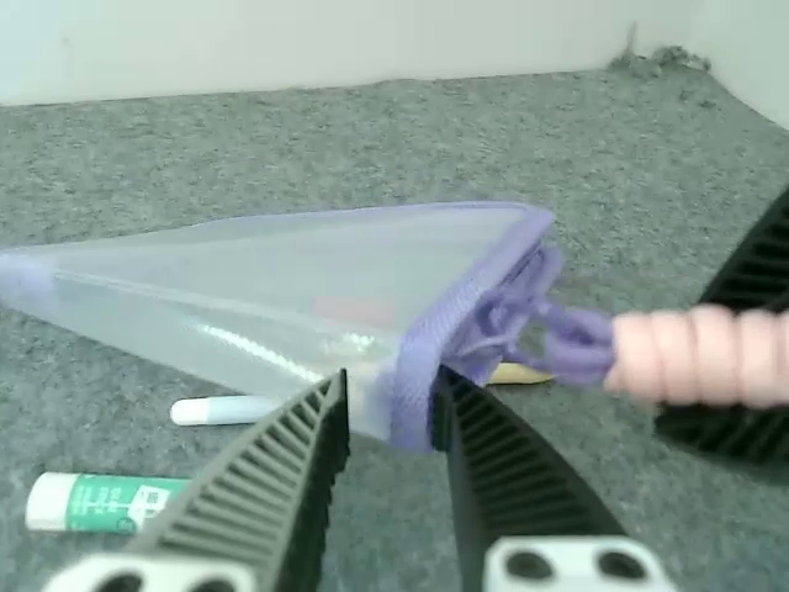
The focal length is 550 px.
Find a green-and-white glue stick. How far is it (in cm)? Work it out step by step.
Location: (94, 502)
Edges: (105, 531), (107, 475)
Span in pixels = √((107 − 105)² + (531 − 475)²) = 56 px
Real span ≈ 1.9 cm
Distance = focal length × real span / span in pixels = 550 × 1.9 / 56 = 18.7 cm
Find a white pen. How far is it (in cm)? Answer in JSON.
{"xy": [228, 407], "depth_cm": 23.9}
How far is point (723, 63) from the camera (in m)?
0.64
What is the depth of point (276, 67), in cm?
45.0
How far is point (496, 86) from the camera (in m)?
0.54
